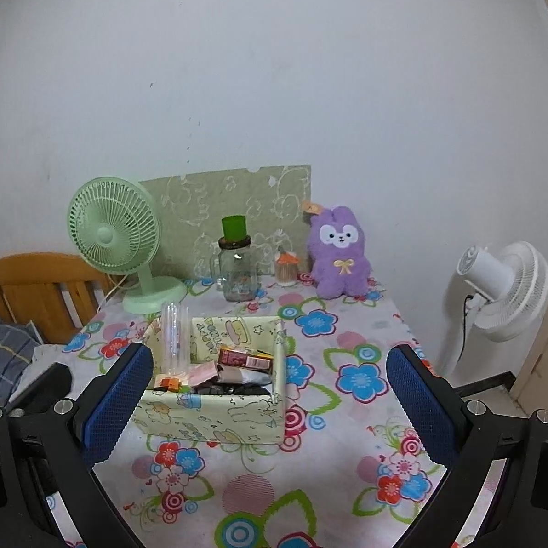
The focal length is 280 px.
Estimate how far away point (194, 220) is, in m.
0.723
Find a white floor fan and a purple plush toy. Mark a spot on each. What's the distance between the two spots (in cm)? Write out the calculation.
White floor fan: at (510, 283), depth ~ 54.3 cm
Purple plush toy: at (336, 242), depth ~ 62.5 cm
Gap across the image ~ 49.2 cm
Depth gap = 62.5 - 54.3 = 8.2 cm
Distance = sqrt(gap across the image**2 + depth gap**2) = sqrt(49.2**2 + 8.2**2) = 49.9 cm
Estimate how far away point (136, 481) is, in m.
0.242
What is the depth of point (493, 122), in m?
0.571
